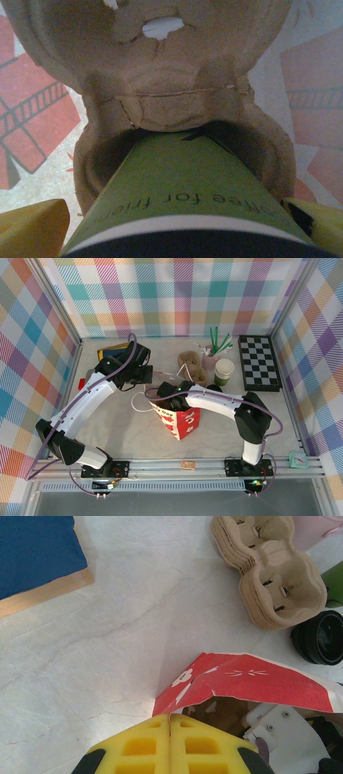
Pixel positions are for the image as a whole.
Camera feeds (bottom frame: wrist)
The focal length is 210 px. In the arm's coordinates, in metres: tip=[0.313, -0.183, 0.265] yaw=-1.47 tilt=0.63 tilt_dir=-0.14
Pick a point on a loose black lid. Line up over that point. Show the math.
Loose black lid: at (322, 637)
Going straight down, the gripper lands at: (142, 691)
Offset right in the picture ≈ 0.303 m
Offset up in the picture ≈ 0.087 m
Picture right, in the arm's axes = (cos(yaw), sin(yaw)) = (cos(-1.47), sin(-1.47)) = (0.101, -0.995)
Picture up, in the arm's axes = (-sin(yaw), cos(yaw)) = (0.995, 0.101)
Move = offset right × picture right + offset up × picture up = 0.303 × (0.101, -0.995) + 0.087 × (0.995, 0.101) = (0.117, -0.293) m
New position = tip + move = (0.313, -0.183) + (0.117, -0.293) = (0.430, -0.476) m
Distance to move = √(0.117² + (-0.293)²) = 0.315 m
Lined up before the move (within 0.02 m)? 0.315 ≥ 0.02, so no
